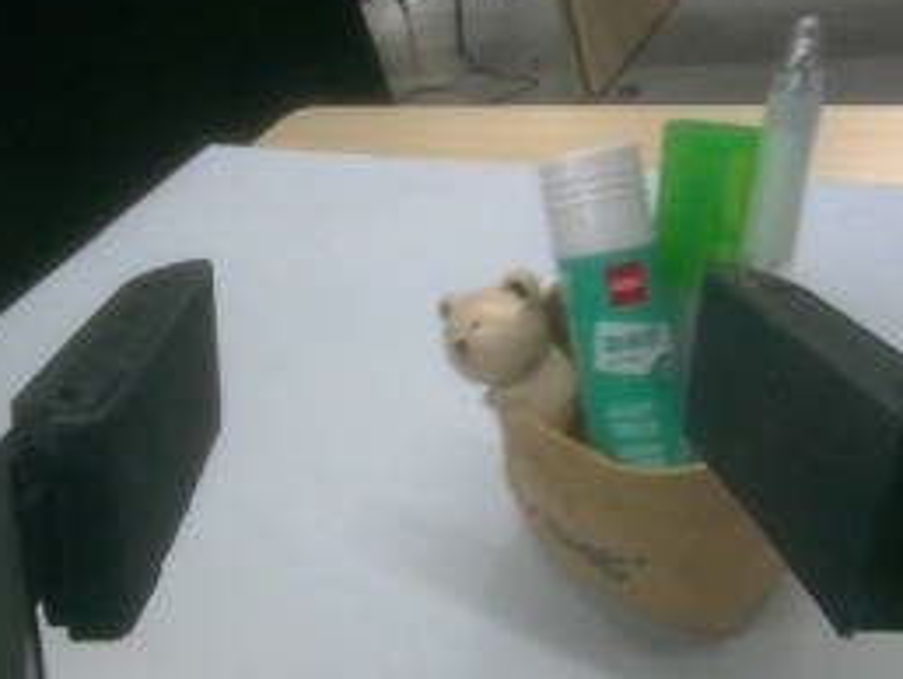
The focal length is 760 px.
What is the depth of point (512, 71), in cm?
204.8
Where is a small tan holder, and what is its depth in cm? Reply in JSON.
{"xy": [642, 530], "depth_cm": 18.3}
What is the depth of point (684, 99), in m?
1.688
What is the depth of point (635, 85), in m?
1.815
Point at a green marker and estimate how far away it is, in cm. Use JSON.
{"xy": [705, 208], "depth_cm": 18.6}
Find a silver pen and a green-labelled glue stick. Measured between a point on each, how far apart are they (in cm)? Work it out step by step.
Silver pen: at (785, 145), depth ≈ 17.1 cm
Green-labelled glue stick: at (614, 313), depth ≈ 18.6 cm
Gap across the image ≈ 5.2 cm
Depth gap = 18.6 - 17.1 = 1.5 cm
Distance = √(gap across the image² + depth gap²) = √(5.2² + 1.5²) = 5.4 cm
